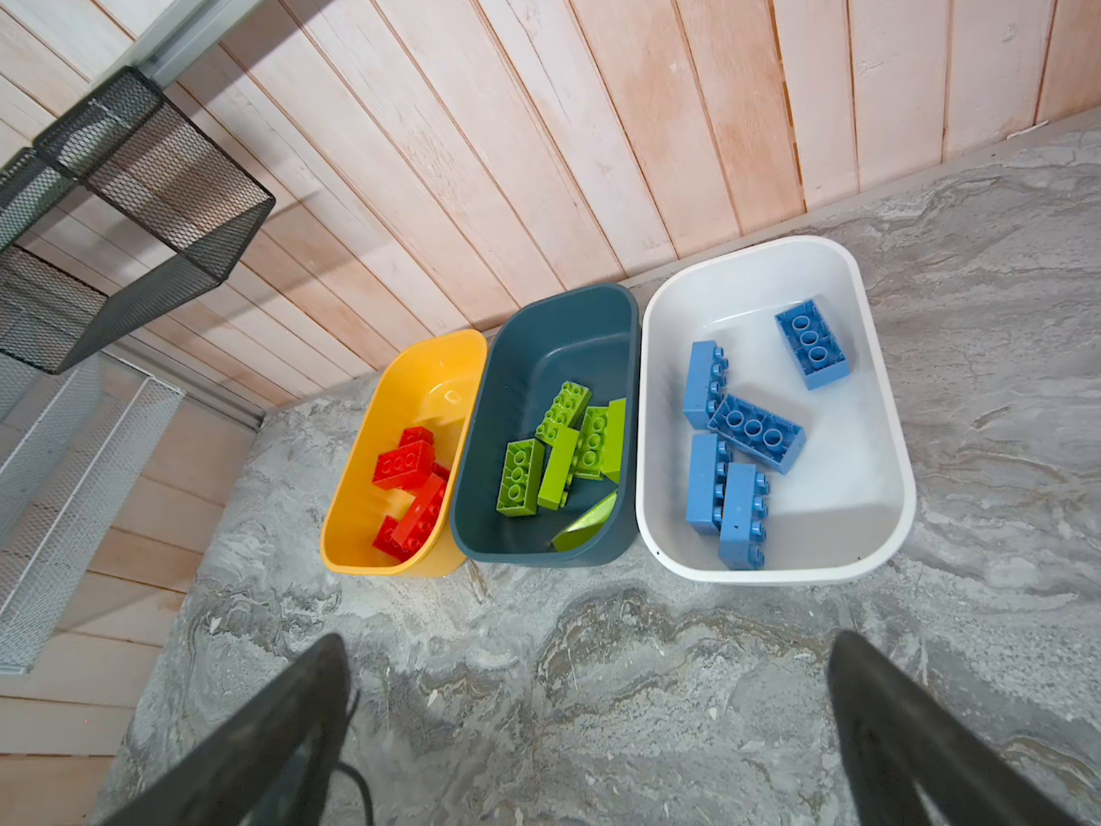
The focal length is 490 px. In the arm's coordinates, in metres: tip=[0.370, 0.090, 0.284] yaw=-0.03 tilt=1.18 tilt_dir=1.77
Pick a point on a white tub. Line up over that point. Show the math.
White tub: pixel (846, 496)
Going straight down, the gripper lands at: (817, 747)
Error right in the picture ≈ 0.054 m
Error up in the picture ≈ 0.134 m
Picture right, in the arm's axes = (cos(yaw), sin(yaw)) = (cos(-0.03), sin(-0.03)) = (1.000, -0.030)
Picture up, in the arm's axes = (-sin(yaw), cos(yaw)) = (0.030, 1.000)
Move = error right · picture right + error up · picture up = 0.054 · (1.000, -0.030) + 0.134 · (0.030, 1.000) = (0.058, 0.132) m
Target = tip + move = (0.370, 0.090) + (0.058, 0.132) = (0.428, 0.222) m
Distance to move = √(0.058² + 0.132²) = 0.144 m
Lined up before moving (within 0.02 m)? 0.144 ≥ 0.02, so no
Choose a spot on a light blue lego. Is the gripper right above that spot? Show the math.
Light blue lego: pixel (710, 457)
Going straight down, the gripper lands at: (817, 747)
Error right in the picture ≈ -0.028 m
Error up in the picture ≈ 0.166 m
Picture right, in the arm's axes = (cos(yaw), sin(yaw)) = (cos(-0.03), sin(-0.03)) = (1.000, -0.030)
Picture up, in the arm's axes = (-sin(yaw), cos(yaw)) = (0.030, 1.000)
Move = error right · picture right + error up · picture up = -0.028 · (1.000, -0.030) + 0.166 · (0.030, 1.000) = (-0.023, 0.167) m
Target = tip + move = (0.370, 0.090) + (-0.023, 0.167) = (0.347, 0.257) m
Distance to move = √((-0.023)² + 0.167²) = 0.169 m
Lined up (within 0.02 m)? 0.169 ≥ 0.02, so no
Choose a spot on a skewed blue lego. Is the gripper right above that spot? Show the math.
Skewed blue lego: pixel (705, 385)
Going straight down, the gripper lands at: (817, 747)
Error right in the picture ≈ -0.023 m
Error up in the picture ≈ 0.227 m
Picture right, in the arm's axes = (cos(yaw), sin(yaw)) = (cos(-0.03), sin(-0.03)) = (1.000, -0.030)
Picture up, in the arm's axes = (-sin(yaw), cos(yaw)) = (0.030, 1.000)
Move = error right · picture right + error up · picture up = -0.023 · (1.000, -0.030) + 0.227 · (0.030, 1.000) = (-0.016, 0.228) m
Target = tip + move = (0.370, 0.090) + (-0.016, 0.228) = (0.354, 0.318) m
Distance to move = √((-0.016)² + 0.228²) = 0.229 m
Lined up (within 0.02 m)? 0.229 ≥ 0.02, so no
